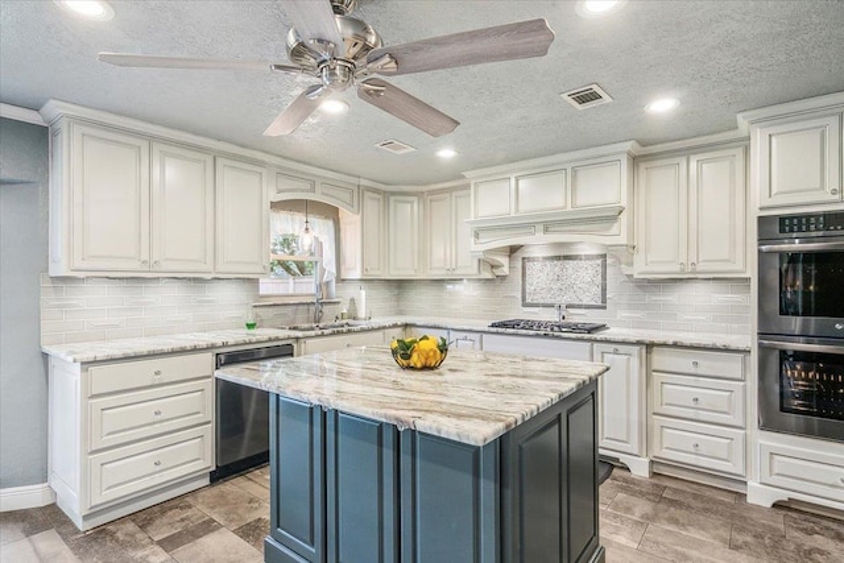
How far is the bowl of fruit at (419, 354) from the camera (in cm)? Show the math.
Edges: (391, 354), (448, 350)
Physical size ≈ 27.2 cm
Size in pixels = sqrt((448 - 391)^2 + (354 - 350)^2) = 57 px
Focal length ≈ 450 px
Distance from the camera = focal length * physical size / size in pixels = 450 * 27.2 / 57 = 214.7 cm
